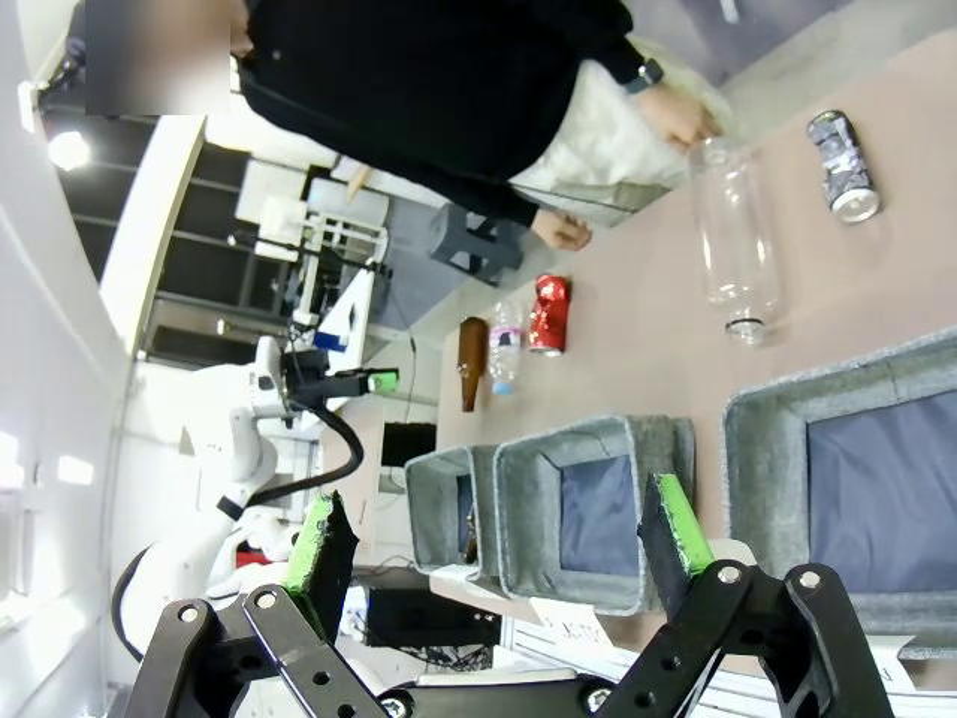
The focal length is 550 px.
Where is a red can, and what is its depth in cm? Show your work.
Location: (554, 290)
Edges: (545, 355), (553, 276)
Apparent size = √((553 - 545)² + (355 - 276)²) = 79 px
Physical size ≈ 12.6 cm
Distance from the camera = focal length × physical size / apparent size = 550 × 12.6 / 79 = 87.7 cm
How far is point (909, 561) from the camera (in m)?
0.333
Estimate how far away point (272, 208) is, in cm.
508.4
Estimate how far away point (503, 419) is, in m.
0.998
